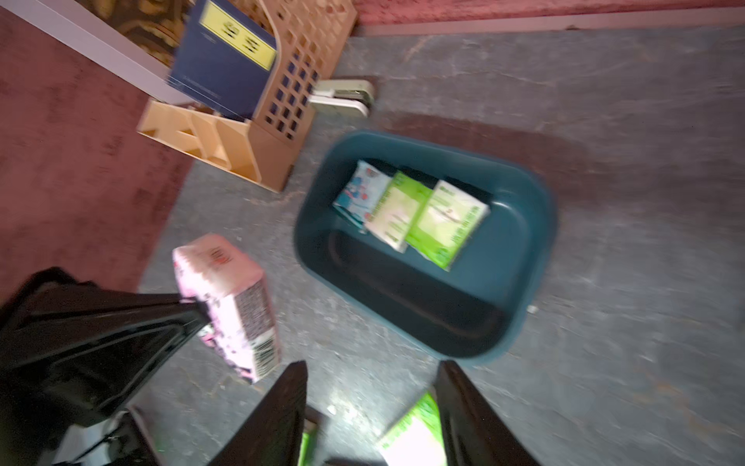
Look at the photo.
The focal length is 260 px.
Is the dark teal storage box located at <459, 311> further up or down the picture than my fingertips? up
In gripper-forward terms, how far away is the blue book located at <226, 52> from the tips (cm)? 36.8 cm
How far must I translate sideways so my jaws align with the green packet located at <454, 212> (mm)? right by 85 mm
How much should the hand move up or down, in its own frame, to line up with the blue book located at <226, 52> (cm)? up by 13.0 cm
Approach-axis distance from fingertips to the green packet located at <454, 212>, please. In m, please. 0.181 m
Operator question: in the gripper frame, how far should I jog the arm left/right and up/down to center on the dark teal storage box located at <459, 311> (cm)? right by 9.2 cm; down by 10.2 cm
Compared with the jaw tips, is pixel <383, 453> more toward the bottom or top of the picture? bottom
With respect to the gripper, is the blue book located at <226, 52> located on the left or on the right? left
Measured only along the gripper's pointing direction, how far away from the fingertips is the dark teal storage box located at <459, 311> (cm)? 14.1 cm
